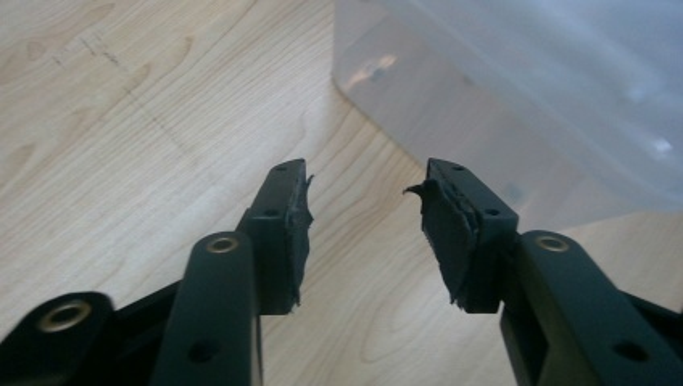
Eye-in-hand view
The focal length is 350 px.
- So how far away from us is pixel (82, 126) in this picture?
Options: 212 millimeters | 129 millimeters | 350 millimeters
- 212 millimeters
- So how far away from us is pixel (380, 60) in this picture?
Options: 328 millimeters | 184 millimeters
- 184 millimeters
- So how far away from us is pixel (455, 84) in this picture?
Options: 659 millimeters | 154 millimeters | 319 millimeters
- 154 millimeters
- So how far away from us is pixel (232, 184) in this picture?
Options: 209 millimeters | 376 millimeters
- 209 millimeters
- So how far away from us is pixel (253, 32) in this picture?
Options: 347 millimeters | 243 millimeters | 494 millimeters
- 243 millimeters
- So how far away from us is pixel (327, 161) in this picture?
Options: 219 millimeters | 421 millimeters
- 219 millimeters
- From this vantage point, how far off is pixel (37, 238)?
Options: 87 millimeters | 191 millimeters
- 191 millimeters
